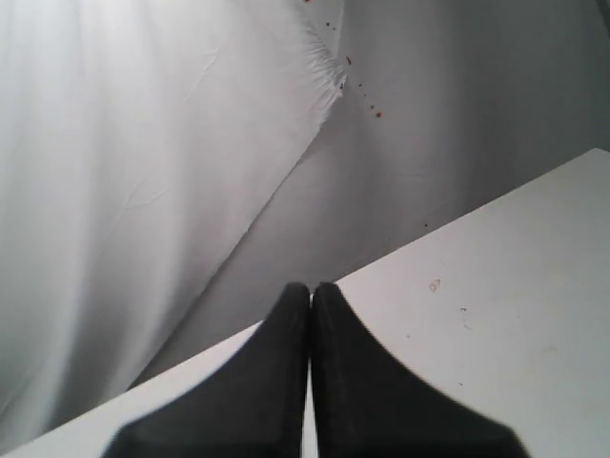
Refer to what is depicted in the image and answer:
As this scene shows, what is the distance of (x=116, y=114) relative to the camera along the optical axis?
0.842m

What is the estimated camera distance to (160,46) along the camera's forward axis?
81.8 centimetres

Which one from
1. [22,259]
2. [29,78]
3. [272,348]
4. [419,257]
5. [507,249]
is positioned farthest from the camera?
[22,259]

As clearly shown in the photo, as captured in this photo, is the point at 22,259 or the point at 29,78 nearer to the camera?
the point at 29,78

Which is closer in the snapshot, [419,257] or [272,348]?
[272,348]

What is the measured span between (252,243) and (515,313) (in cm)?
57.2

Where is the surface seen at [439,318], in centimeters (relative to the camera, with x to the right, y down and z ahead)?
(14.2, 11.4, 49.4)

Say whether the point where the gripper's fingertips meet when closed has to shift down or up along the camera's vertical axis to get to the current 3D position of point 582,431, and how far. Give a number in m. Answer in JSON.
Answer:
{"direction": "down", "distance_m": 0.114}

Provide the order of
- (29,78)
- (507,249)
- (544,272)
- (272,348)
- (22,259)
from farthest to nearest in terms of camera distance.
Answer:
1. (22,259)
2. (29,78)
3. (507,249)
4. (544,272)
5. (272,348)

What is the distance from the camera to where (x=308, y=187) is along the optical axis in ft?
2.940

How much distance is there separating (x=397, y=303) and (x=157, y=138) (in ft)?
1.752

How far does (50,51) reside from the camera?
2.654 feet

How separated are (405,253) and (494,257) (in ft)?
0.461

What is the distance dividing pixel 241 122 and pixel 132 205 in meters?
0.260

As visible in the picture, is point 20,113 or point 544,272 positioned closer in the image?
point 544,272

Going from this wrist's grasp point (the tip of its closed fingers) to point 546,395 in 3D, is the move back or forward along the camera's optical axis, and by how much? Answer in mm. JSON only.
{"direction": "forward", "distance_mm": 232}

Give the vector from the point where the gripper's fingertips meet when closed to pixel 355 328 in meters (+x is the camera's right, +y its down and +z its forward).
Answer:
(0.008, -0.010, -0.028)

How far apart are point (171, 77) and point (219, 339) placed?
0.538 metres

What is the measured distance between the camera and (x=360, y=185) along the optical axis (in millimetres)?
898

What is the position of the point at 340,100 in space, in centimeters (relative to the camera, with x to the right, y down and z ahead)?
(6.6, -19.7, 85.4)

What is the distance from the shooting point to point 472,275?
0.532 metres

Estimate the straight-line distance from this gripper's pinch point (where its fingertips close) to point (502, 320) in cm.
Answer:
38.0

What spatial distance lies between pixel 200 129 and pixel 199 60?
0.118m

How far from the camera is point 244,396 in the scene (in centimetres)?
6.5

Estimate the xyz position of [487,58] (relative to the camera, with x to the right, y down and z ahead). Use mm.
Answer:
(323, -265, 836)

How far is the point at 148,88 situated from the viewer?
835 millimetres

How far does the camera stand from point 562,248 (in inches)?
19.34
